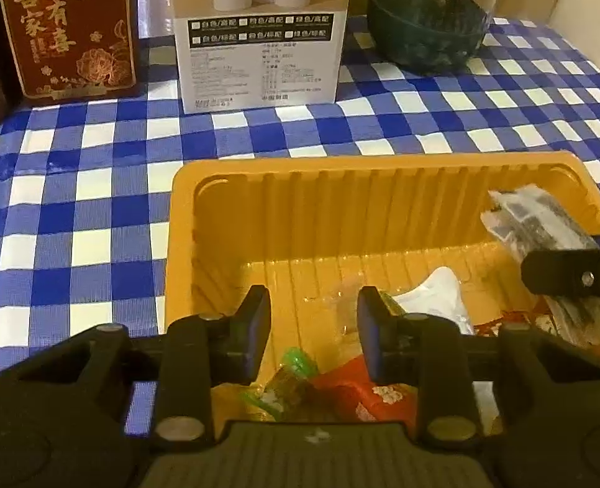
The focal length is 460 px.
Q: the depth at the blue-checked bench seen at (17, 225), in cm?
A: 28.4 centimeters
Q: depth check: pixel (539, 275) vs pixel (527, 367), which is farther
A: pixel (539, 275)
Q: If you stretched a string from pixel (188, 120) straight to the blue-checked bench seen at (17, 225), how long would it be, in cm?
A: 16.3 centimeters
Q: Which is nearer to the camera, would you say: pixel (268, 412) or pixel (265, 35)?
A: pixel (268, 412)
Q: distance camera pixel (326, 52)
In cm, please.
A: 34.7 centimeters
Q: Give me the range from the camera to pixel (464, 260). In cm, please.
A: 30.8 centimeters
